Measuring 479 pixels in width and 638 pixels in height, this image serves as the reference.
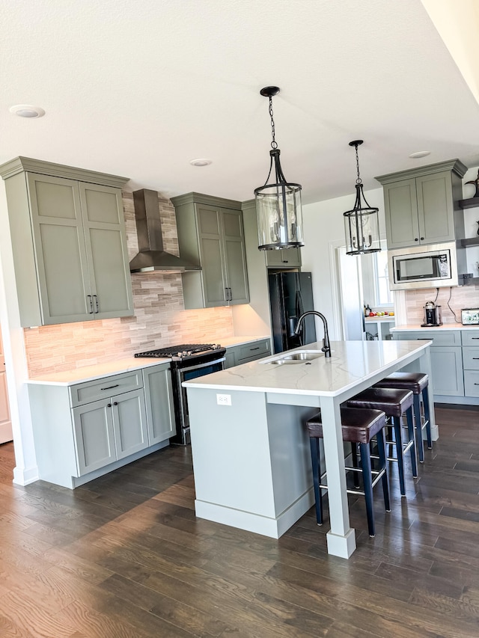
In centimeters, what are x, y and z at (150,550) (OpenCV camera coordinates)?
(-51, 133, 254)

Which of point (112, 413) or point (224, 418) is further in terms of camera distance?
point (112, 413)

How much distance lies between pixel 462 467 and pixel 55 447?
3.17 meters

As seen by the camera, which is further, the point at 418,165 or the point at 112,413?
the point at 418,165

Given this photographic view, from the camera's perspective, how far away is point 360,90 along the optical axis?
9.05 feet

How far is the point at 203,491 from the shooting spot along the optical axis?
2.88m

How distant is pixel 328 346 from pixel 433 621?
6.31 feet

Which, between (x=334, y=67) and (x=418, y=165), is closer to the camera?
(x=334, y=67)

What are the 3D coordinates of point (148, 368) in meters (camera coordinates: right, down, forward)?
(-0.84, 0.46, 4.08)

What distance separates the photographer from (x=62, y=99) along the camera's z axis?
8.30 feet

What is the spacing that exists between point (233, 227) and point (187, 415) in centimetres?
251

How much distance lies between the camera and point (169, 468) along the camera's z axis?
3.79 meters

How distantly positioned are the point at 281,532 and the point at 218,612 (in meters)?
0.69

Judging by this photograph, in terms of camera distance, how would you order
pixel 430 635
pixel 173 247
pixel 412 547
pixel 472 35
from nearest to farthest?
pixel 430 635
pixel 412 547
pixel 472 35
pixel 173 247

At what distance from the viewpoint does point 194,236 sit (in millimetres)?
5117

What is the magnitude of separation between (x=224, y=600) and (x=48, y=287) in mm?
2648

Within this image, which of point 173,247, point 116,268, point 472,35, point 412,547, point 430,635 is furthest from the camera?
point 173,247

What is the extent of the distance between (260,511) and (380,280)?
6491 millimetres

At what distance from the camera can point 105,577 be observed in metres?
2.31

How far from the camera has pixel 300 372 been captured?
288cm

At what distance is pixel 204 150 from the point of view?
3.63 meters

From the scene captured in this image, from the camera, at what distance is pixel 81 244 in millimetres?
3848

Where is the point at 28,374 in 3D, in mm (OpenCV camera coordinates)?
(-1789, 470, 3742)
